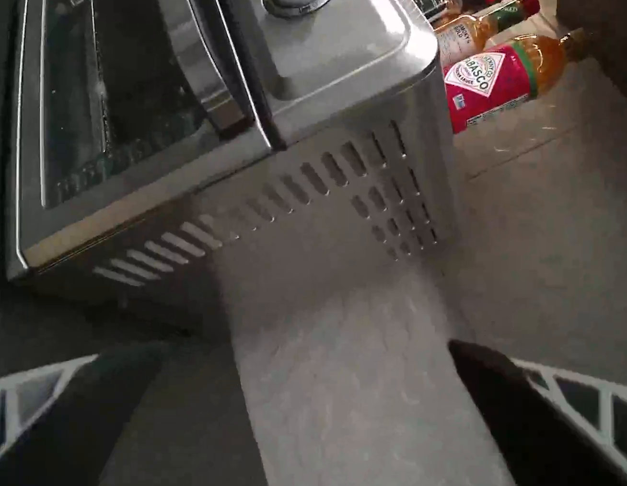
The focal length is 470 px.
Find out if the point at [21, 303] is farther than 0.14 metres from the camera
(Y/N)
Y

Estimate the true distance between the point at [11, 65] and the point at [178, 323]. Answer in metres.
0.326

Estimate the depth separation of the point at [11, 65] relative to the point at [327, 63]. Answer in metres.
0.173

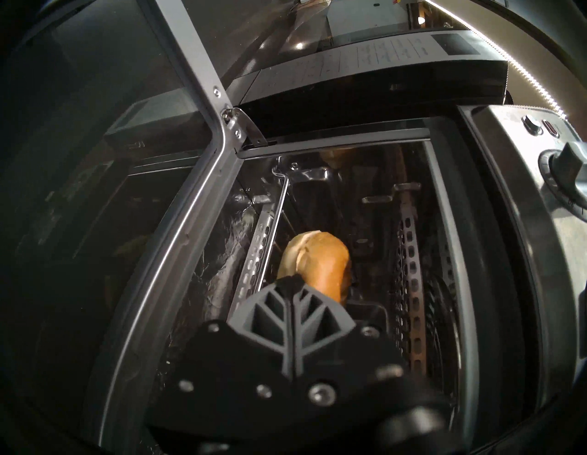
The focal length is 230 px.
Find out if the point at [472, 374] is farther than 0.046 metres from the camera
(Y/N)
Y

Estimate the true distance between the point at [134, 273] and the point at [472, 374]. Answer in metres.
0.173

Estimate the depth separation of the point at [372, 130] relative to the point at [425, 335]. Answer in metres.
0.037

